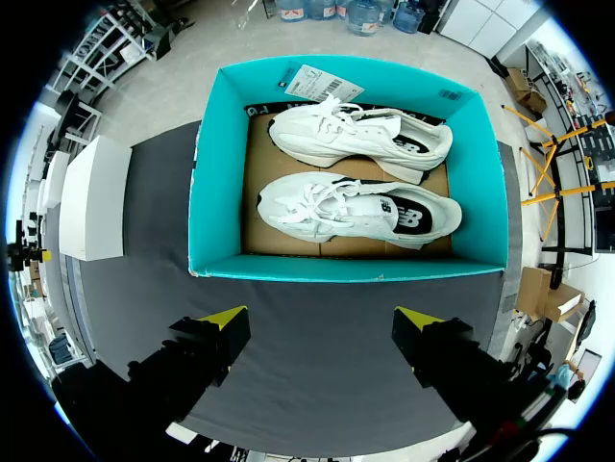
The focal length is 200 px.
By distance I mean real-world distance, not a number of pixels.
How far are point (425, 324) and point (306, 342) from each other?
1.038ft

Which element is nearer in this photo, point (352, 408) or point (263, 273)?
point (263, 273)

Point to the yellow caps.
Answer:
(228,318)

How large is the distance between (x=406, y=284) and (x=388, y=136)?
25.6 cm

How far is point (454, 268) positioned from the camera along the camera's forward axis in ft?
0.709

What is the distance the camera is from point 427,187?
33.5 centimetres

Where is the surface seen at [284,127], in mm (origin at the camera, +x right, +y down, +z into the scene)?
(-57, -169, 276)

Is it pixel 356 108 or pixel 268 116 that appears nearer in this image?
pixel 356 108

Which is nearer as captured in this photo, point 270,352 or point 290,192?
point 290,192

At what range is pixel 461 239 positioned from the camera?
11.66 inches

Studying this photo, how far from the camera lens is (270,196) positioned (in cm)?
27.8

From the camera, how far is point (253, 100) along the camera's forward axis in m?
0.279

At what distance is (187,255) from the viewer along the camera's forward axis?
1.125 feet

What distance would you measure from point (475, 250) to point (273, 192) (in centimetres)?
33.0

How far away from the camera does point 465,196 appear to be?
0.918 feet

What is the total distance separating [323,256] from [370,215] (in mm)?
120

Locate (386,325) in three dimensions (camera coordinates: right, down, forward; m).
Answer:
(0.123, 0.169, 0.344)

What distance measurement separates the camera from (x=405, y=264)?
0.849 feet
